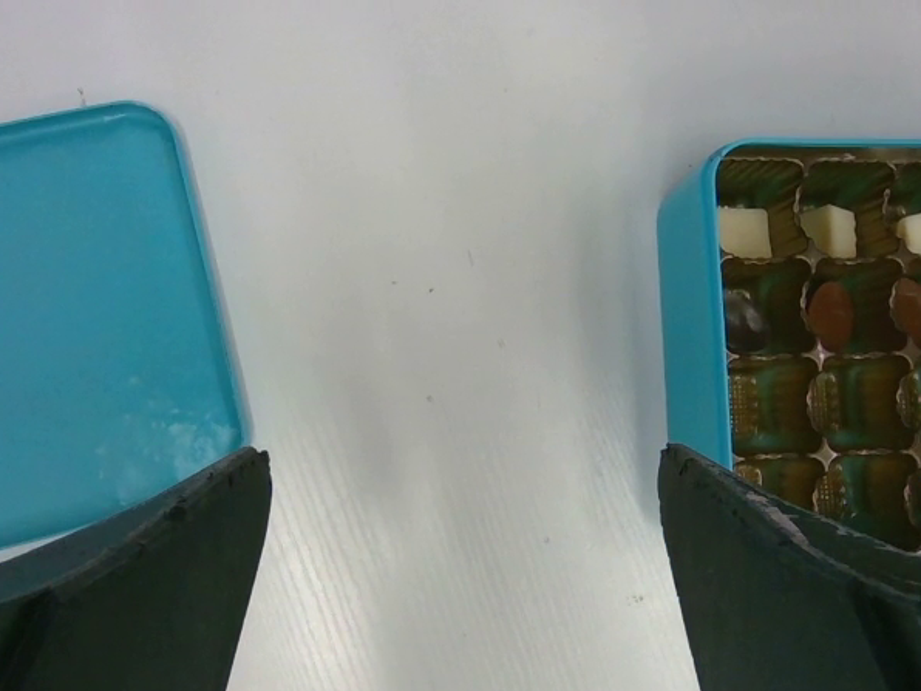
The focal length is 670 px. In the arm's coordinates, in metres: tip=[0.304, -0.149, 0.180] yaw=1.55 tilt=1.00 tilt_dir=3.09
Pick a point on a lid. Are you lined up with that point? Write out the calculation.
Lid: at (25, 394)
Going straight down, the gripper lands at: (446, 452)
Offset right in the picture ≈ -0.194 m
Offset up in the picture ≈ 0.027 m
Picture right, in the arm's axes = (cos(yaw), sin(yaw)) = (cos(1.55), sin(1.55)) = (0.021, 1.000)
Picture up, in the arm's axes = (-sin(yaw), cos(yaw)) = (-1.000, 0.021)
Move = offset right · picture right + offset up · picture up = -0.194 · (0.021, 1.000) + 0.027 · (-1.000, 0.021) = (-0.031, -0.193) m
Target = tip + move = (0.304, -0.149) + (-0.031, -0.193) = (0.273, -0.342) m
Length of the move = √((-0.031)² + (-0.193)²) = 0.195 m
Lined up (within 0.02 m)? 0.195 ≥ 0.02, so no
